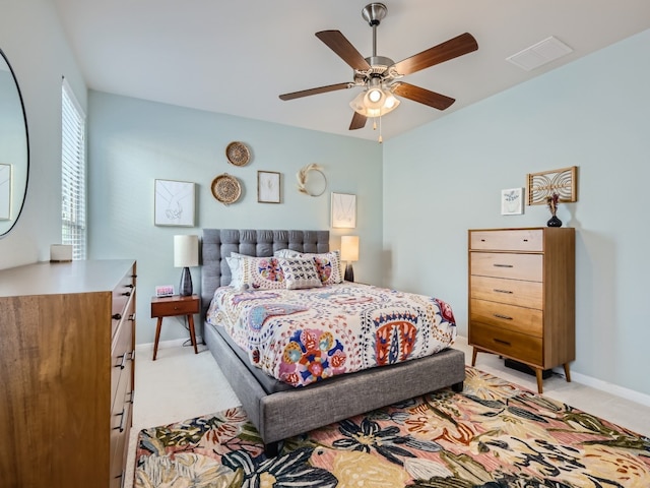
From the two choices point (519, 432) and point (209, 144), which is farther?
point (209, 144)

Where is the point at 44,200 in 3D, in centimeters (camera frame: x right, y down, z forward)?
(-177, -27, 204)

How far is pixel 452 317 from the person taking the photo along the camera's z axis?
265cm

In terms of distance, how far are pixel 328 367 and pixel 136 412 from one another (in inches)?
58.0

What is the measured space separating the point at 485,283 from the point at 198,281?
314 cm

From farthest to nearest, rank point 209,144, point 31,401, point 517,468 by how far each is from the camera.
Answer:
1. point 209,144
2. point 517,468
3. point 31,401

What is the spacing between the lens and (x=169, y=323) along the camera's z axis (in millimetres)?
3734

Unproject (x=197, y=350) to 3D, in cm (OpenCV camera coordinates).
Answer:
(-141, 117, 356)

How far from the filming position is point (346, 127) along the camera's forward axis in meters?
4.46

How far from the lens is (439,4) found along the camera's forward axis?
2102mm

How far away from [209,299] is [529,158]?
12.1 feet

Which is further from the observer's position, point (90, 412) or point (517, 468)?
point (517, 468)

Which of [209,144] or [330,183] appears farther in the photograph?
[330,183]

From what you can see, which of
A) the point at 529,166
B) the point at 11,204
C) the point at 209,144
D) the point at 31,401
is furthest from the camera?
the point at 209,144

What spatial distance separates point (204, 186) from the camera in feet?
12.8

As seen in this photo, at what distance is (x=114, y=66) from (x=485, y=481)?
4131mm

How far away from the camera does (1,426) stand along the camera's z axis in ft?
2.49

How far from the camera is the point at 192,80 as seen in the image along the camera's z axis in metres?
3.16

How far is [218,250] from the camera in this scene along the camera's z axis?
3.84m

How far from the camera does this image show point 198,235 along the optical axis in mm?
3887

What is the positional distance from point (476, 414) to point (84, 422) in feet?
7.69

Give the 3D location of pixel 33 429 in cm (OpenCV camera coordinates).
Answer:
(-71, 45, 79)

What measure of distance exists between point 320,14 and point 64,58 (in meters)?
1.98
